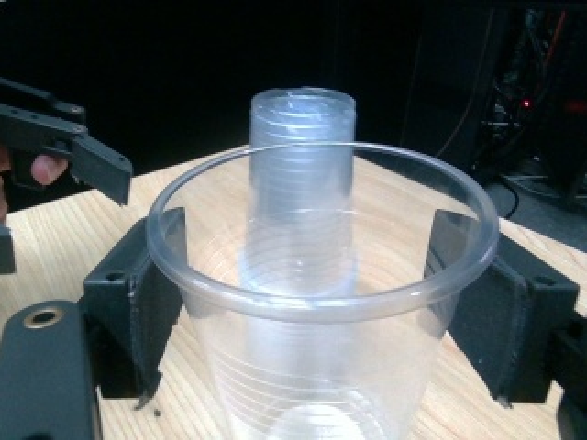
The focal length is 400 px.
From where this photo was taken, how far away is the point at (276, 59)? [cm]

It's roughly 125.6 centimeters from the lens.

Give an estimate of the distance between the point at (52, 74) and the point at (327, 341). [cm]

It's about 96.2 centimeters.

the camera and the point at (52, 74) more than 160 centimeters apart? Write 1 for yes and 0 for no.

0

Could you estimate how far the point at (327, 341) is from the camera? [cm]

Maybe 6.2 centimeters.

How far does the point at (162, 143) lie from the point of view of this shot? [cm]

I'd estimate 105.6 centimeters.

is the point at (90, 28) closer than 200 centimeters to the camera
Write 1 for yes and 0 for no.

1

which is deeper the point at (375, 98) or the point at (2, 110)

the point at (375, 98)

